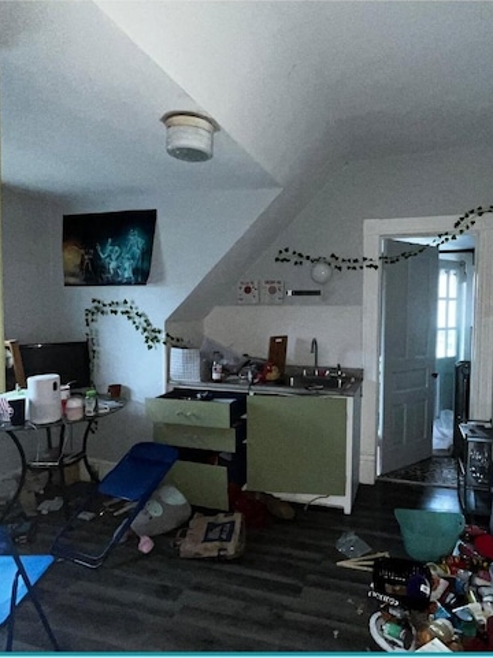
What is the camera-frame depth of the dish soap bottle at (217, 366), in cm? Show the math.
Edges: (217, 351), (217, 381)
Physical size across the line of sight ≈ 21.8 cm
Size in the image = 381 - 351 = 30 px
Focal length ≈ 370 px
Depth = focal length · physical size / size in the image = 370 · 21.8 / 30 = 268.9 cm
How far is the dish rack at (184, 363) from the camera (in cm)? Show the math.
Edges: (186, 348), (186, 382)
Physical size across the line of sight ≈ 24.8 cm
Size in the image = 382 - 348 = 34 px
Depth = focal length · physical size / size in the image = 370 · 24.8 / 34 = 269.9 cm
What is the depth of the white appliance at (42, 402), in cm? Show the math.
Edges: (44, 374), (44, 424)
Physical size across the line of sight ≈ 27.7 cm
Size in the image = 424 - 374 = 50 px
Depth = focal length · physical size / size in the image = 370 · 27.7 / 50 = 205.0 cm
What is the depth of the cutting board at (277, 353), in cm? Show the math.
Edges: (283, 335), (281, 372)
Physical size across the line of sight ≈ 28.9 cm
Size in the image = √((283 - 281)² + (372 - 335)²) = 37 px
Depth = focal length · physical size / size in the image = 370 · 28.9 / 37 = 289.0 cm
